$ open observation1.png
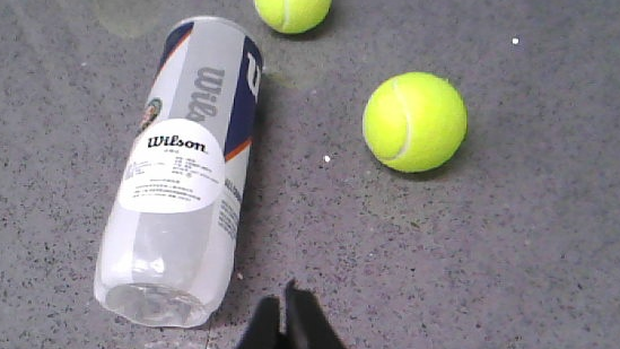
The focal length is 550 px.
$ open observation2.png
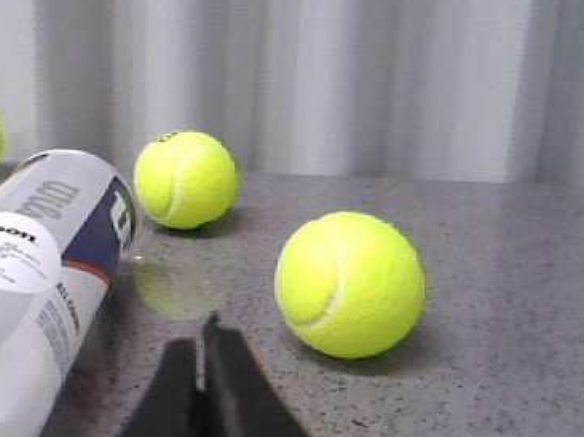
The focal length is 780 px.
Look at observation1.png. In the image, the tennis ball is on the right.
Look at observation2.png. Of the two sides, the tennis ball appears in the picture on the left.
